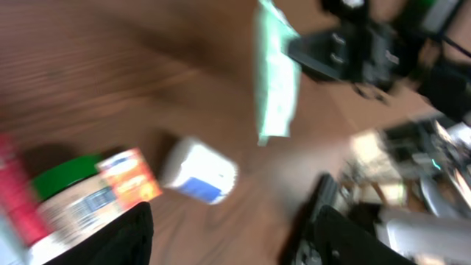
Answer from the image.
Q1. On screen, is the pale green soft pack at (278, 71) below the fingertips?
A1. No.

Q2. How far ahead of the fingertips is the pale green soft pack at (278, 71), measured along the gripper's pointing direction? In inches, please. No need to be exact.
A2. 7 inches or so.

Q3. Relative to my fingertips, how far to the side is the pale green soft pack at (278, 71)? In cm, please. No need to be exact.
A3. Estimate: 4 centimeters right.

